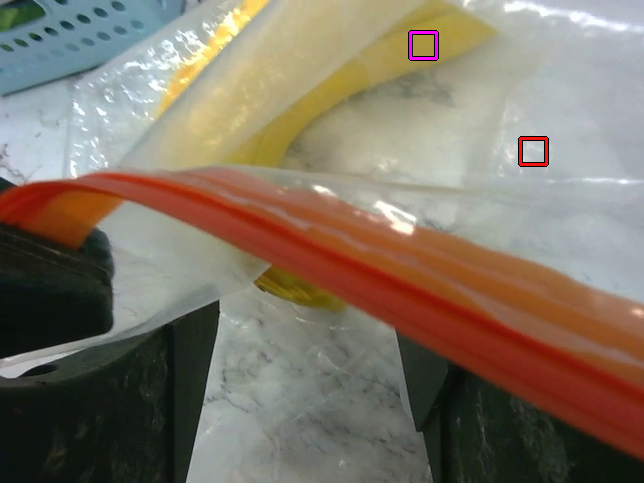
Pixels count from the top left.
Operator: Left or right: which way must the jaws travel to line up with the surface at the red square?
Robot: right
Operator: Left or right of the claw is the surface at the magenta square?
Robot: right
